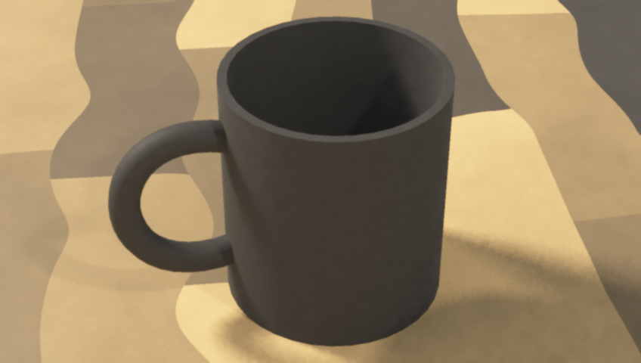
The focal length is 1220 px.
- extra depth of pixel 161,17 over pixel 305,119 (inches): 5.6
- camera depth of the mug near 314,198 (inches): 13.9
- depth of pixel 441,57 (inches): 14.9
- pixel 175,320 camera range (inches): 15.6
